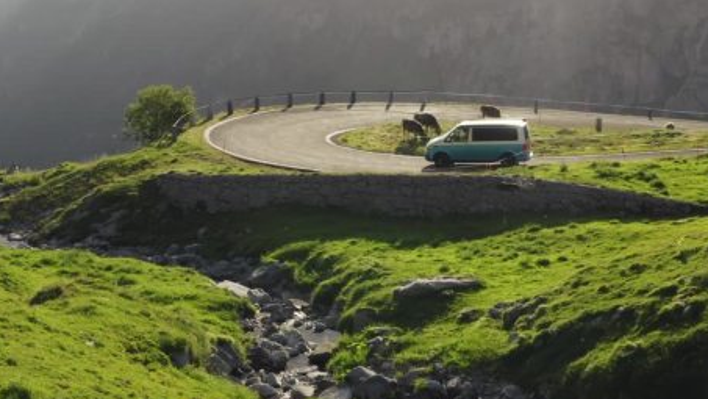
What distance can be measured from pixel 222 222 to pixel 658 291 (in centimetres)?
2972

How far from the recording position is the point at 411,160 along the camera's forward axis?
61330 mm

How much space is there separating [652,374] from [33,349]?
17.6 metres

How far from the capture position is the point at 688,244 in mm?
33034

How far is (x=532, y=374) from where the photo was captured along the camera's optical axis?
2921 centimetres

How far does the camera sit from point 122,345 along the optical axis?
29543 millimetres

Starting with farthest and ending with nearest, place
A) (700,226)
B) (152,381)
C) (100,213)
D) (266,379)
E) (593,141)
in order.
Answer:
(593,141), (100,213), (700,226), (266,379), (152,381)

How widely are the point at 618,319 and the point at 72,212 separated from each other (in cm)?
3955

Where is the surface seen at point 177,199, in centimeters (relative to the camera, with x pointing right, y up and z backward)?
(-1089, 0, -5625)

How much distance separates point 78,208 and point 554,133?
39212mm

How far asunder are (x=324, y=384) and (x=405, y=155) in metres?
35.3

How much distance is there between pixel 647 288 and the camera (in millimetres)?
30480

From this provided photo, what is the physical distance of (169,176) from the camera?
189 feet

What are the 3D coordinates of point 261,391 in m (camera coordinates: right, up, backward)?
(-2.98, -6.21, -29.46)

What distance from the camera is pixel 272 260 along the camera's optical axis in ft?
152

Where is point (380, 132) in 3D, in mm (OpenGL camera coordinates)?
(2225, 5630, -76360)

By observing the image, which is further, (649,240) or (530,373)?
(649,240)

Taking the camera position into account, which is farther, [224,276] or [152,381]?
[224,276]

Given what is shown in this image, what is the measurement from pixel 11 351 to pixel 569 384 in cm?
1621

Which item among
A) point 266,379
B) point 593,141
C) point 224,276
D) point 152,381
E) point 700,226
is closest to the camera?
point 152,381

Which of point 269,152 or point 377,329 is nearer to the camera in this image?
point 377,329

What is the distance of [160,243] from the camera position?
175 ft

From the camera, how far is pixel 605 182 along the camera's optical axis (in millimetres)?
47528
